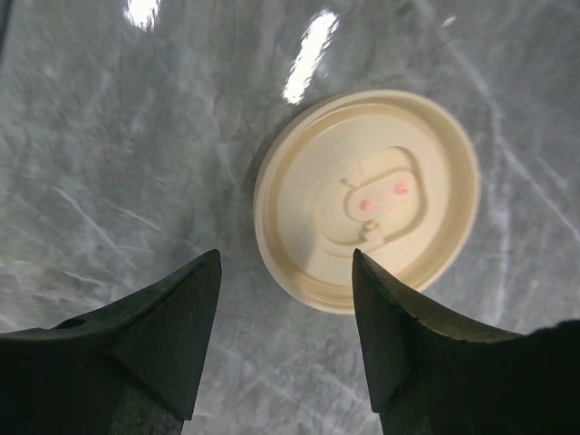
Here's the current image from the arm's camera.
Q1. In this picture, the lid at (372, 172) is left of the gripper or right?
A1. Right

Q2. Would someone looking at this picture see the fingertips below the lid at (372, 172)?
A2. Yes

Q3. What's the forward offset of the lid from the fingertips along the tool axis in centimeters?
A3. 5.4 centimeters

